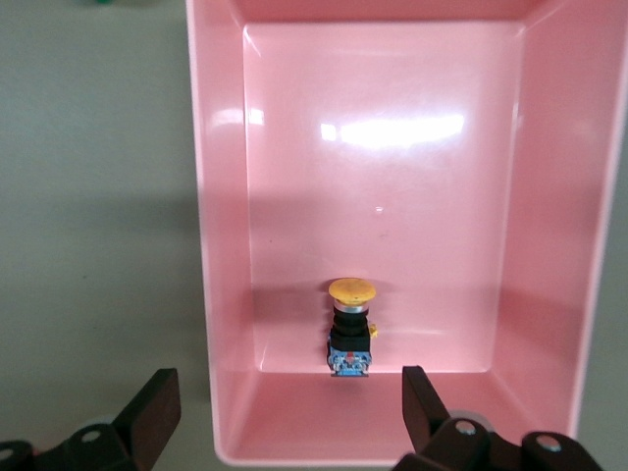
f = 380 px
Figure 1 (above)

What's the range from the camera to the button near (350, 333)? Around 0.314 m.
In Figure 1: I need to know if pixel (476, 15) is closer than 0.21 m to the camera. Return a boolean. False
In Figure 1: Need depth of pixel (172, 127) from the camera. Around 0.310 m.
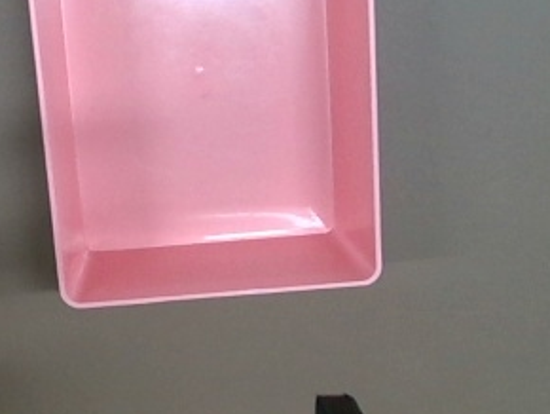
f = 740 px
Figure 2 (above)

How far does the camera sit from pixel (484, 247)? Around 0.695 m.
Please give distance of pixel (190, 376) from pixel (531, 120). Around 0.375 m.
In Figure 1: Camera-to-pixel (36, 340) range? Around 0.348 m.
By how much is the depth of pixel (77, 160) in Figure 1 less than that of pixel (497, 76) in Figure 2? 0.339 m.
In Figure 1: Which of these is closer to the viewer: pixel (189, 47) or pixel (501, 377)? Pixel (189, 47).
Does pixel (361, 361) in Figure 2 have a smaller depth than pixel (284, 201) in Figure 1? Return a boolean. False
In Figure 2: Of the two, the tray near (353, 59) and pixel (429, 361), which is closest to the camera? The tray near (353, 59).
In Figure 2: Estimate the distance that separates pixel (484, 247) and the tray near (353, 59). Around 0.230 m.
